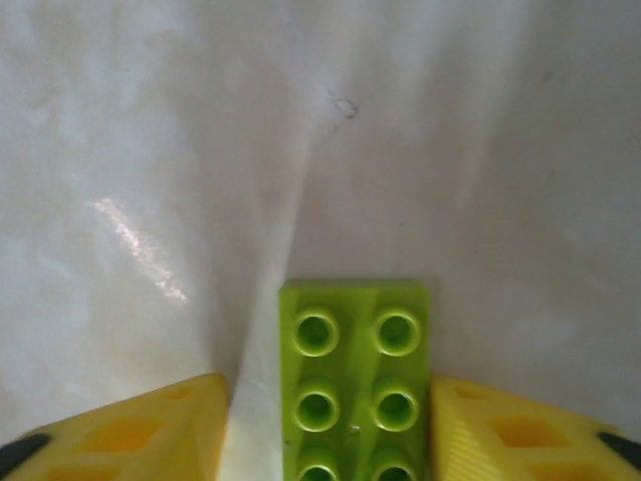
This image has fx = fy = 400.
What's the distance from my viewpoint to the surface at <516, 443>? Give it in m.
0.072 m
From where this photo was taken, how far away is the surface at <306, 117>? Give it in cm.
8.7 cm
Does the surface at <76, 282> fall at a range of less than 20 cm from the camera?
yes
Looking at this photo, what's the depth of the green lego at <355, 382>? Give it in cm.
8.2 cm
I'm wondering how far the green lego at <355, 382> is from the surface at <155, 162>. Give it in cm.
6.5 cm
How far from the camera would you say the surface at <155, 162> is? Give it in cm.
8.8 cm
